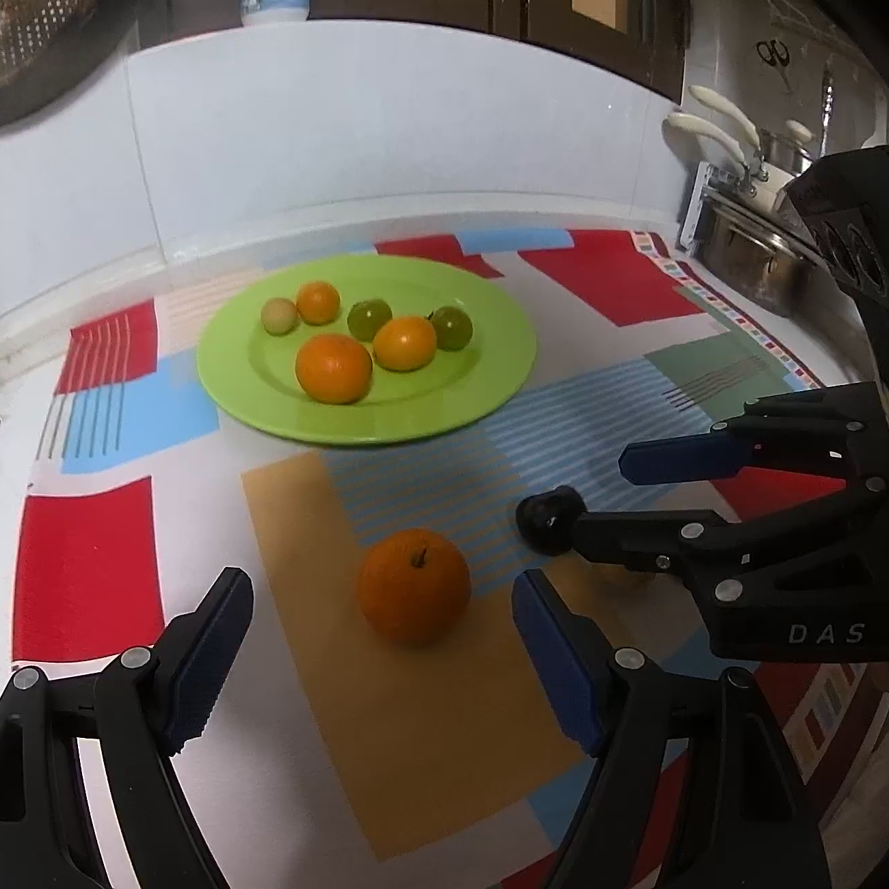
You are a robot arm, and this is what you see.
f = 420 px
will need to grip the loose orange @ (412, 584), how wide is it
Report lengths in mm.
Approx. 40 mm.

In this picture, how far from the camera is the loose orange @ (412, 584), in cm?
Approx. 13.0 cm.

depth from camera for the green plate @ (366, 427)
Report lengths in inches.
Approx. 7.9 in.

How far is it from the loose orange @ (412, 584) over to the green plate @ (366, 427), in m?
Approx. 0.091 m.

